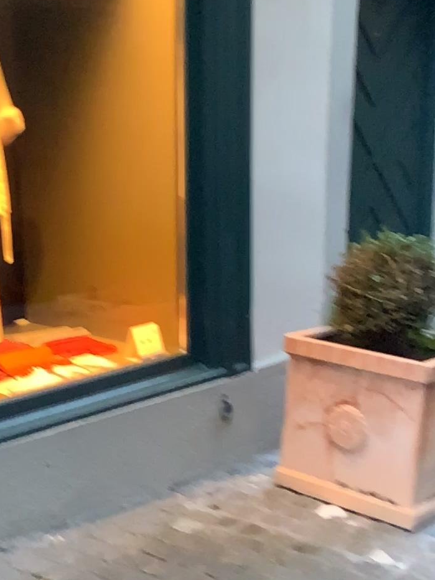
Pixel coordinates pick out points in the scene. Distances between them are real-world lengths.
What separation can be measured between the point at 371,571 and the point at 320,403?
69cm

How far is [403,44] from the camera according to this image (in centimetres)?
477

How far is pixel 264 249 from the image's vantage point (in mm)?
3725

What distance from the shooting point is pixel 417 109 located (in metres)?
4.89

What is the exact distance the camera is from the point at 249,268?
365 centimetres

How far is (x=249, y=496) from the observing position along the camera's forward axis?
3498 millimetres

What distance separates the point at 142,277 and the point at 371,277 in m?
1.14

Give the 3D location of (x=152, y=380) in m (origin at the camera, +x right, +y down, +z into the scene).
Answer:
(-0.23, 0.31, 3.43)

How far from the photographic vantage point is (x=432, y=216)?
5.06m

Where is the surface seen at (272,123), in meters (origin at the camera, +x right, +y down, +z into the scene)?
(0.20, -0.62, 3.70)

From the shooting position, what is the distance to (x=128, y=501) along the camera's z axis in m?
3.33

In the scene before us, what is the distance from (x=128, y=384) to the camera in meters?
3.34

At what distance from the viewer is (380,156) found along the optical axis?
4788 millimetres

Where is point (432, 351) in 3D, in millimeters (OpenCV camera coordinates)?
(709, 207, 3335)
